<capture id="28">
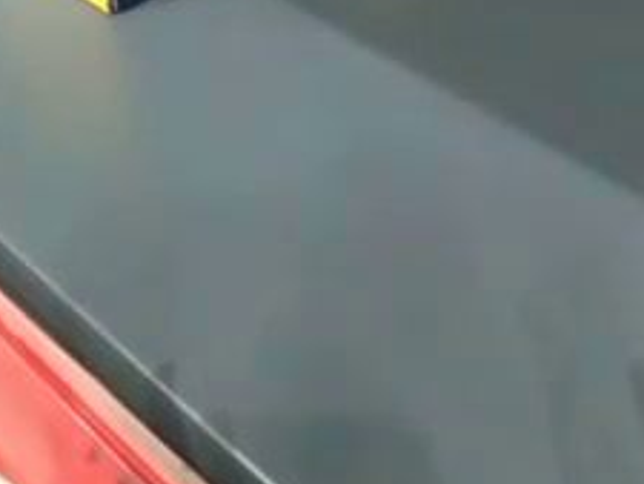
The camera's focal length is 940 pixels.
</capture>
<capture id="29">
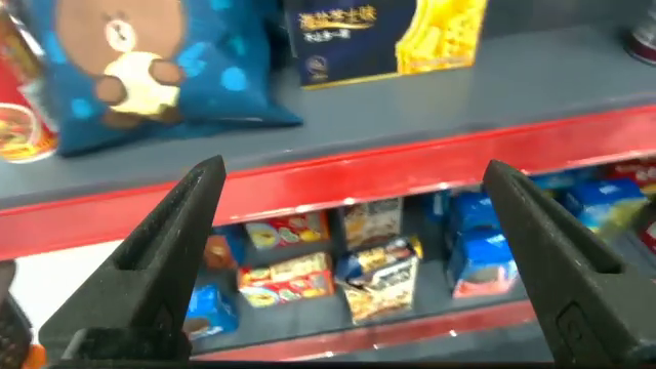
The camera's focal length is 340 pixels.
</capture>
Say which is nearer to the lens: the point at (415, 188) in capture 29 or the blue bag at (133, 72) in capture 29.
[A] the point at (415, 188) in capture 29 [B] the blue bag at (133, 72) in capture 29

[B]

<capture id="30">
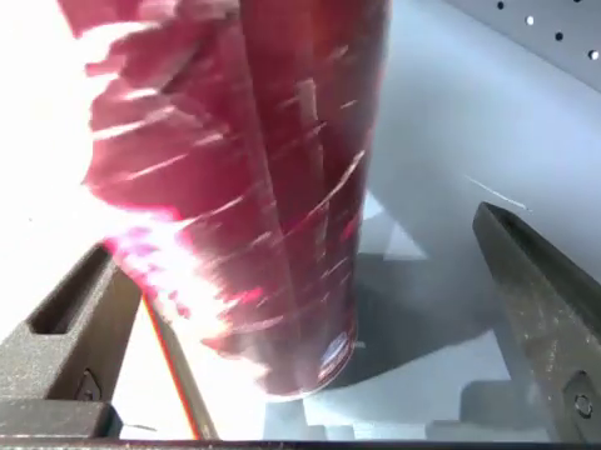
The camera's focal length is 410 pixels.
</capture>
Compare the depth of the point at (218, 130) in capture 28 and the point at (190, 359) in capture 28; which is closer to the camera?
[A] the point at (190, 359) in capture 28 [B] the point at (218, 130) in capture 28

[A]

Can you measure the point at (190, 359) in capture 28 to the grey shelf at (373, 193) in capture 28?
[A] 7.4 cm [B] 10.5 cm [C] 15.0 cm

[A]

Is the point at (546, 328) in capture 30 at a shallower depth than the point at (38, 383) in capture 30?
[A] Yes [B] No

[B]

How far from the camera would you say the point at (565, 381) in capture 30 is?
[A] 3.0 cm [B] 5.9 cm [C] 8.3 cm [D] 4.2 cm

[C]

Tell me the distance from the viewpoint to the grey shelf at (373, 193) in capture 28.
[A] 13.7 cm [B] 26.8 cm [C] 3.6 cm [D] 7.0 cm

[B]

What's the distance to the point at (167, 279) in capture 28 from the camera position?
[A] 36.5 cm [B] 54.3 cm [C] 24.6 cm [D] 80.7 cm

[C]

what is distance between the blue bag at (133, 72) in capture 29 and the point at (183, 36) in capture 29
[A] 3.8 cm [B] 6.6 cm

[A]

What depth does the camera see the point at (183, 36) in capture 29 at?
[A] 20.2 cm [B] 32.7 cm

[A]

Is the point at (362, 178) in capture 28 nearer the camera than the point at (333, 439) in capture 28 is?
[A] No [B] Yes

[A]

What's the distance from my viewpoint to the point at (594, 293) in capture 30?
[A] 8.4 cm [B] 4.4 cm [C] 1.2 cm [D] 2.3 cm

[A]

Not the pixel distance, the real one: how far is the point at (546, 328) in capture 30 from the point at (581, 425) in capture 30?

1.9 cm

